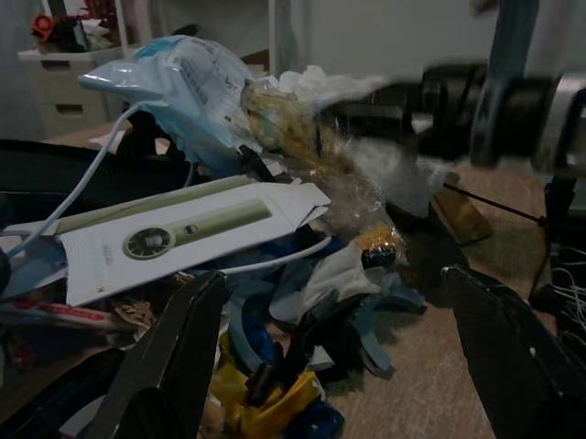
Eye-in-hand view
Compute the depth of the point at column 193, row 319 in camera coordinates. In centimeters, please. 8.0
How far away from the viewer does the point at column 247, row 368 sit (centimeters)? 19.1
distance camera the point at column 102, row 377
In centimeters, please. 18.2
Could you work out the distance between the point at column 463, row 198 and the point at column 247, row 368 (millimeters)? 256
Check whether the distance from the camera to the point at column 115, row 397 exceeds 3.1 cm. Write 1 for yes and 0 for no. 1
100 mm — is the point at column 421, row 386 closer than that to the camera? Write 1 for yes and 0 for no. 0
